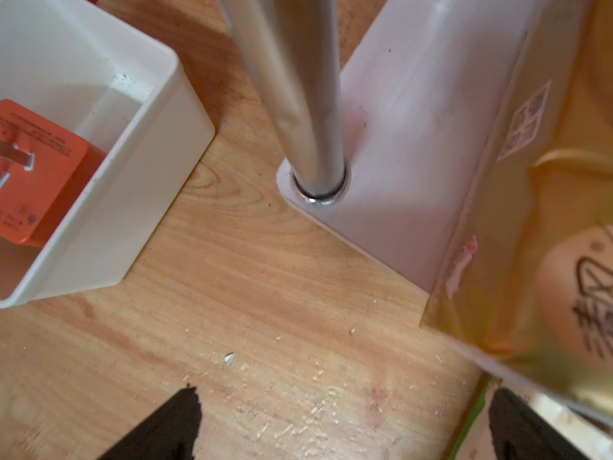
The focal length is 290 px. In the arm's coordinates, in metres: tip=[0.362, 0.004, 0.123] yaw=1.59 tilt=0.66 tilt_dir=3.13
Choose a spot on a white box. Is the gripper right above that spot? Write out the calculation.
White box: pixel (46, 53)
Where the gripper would land: (337, 345)
Gap right in the picture ~ -0.182 m
Gap up in the picture ~ 0.172 m
Picture right, in the arm's axes = (cos(yaw), sin(yaw)) = (cos(1.59), sin(1.59)) = (-0.019, 1.000)
Picture up, in the arm's axes = (-sin(yaw), cos(yaw)) = (-1.000, -0.019)
Move = gap right * picture right + gap up * picture up = -0.182 * (-0.019, 1.000) + 0.172 * (-1.000, -0.019) = (-0.169, -0.185) m
New position = tip + move = (0.362, 0.004) + (-0.169, -0.185) = (0.193, -0.181) m
Length of the move = sqrt((-0.169)**2 + (-0.185)**2) = 0.251 m
Lined up (within 0.02 m)? 0.251 >= 0.02, so no
